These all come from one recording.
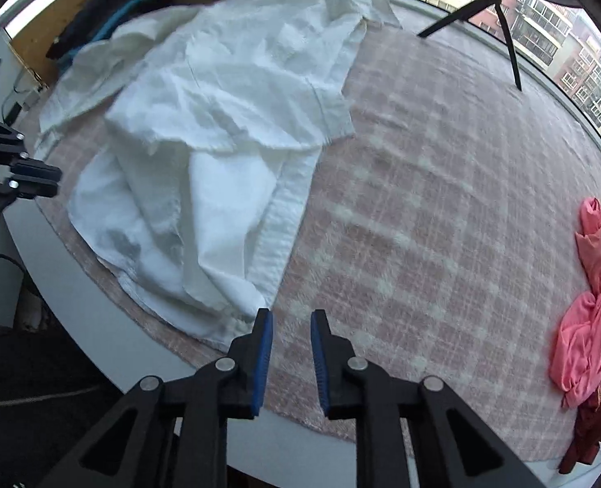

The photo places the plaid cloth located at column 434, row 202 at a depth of 19 cm.
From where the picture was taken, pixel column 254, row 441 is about 14 cm away.
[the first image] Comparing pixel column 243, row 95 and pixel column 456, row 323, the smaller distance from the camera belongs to pixel column 456, row 323.
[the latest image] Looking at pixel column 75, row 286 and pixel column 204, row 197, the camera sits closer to pixel column 204, row 197.
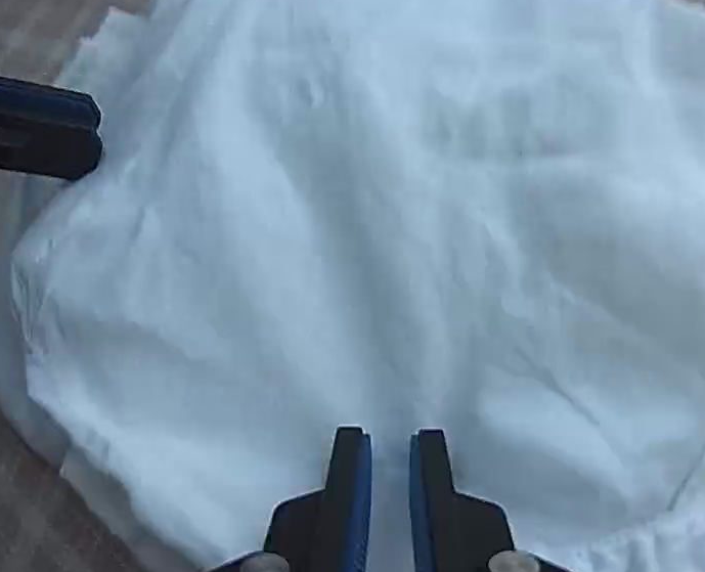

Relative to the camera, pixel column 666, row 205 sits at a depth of 11 cm.
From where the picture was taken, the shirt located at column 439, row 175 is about 13 cm away.
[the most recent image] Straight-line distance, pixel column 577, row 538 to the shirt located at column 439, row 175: 8 cm.
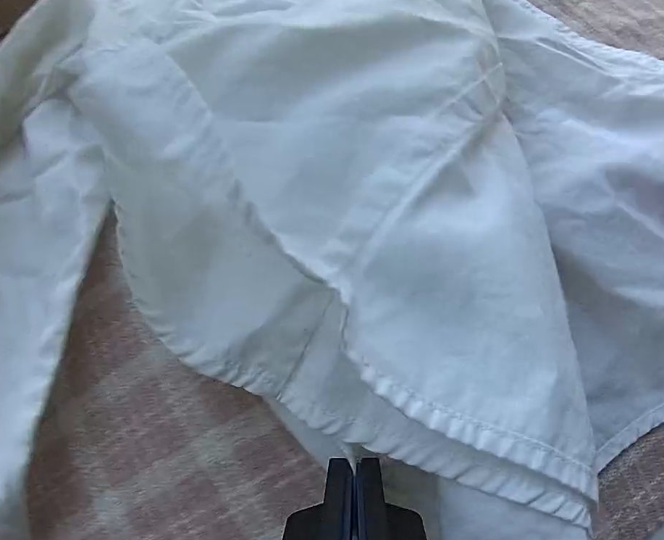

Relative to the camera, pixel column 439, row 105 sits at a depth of 15 cm.
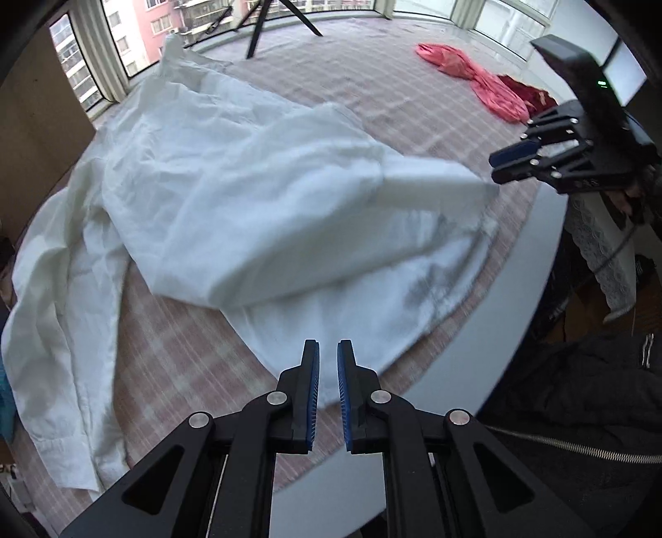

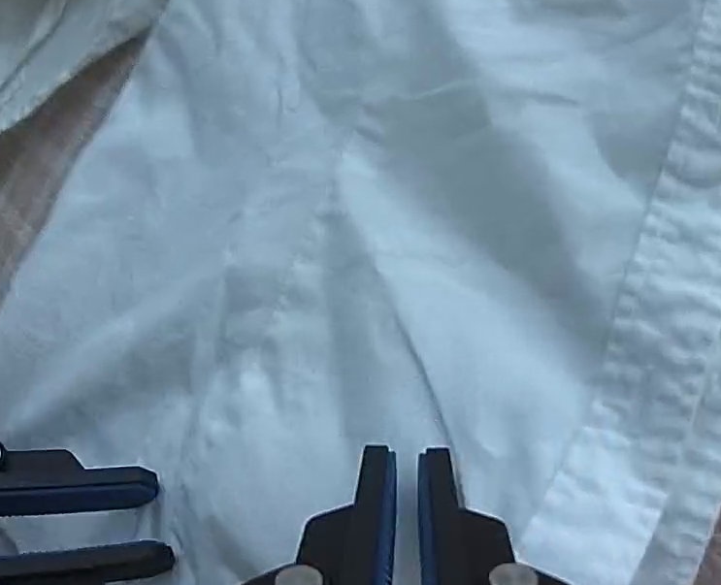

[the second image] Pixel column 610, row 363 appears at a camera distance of 11 cm.
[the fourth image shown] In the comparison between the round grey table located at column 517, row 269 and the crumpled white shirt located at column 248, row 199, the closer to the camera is the crumpled white shirt.
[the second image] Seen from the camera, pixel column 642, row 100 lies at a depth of 12 cm.
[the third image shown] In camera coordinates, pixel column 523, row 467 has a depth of 10 cm.
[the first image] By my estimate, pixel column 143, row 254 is 17 cm from the camera.
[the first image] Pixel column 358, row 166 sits 20 cm from the camera.
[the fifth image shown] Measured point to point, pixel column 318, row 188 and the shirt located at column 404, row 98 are 4 cm apart.
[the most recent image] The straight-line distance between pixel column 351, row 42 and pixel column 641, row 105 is 9 cm.
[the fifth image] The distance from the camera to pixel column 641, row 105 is 13 cm.
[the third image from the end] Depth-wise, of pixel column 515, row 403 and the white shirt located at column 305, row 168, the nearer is pixel column 515, row 403.
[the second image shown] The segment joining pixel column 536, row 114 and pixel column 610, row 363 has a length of 6 cm.
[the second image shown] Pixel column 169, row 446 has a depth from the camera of 13 cm.
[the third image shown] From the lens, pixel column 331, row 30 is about 16 cm away.
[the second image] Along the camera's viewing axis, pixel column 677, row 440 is 10 cm out.
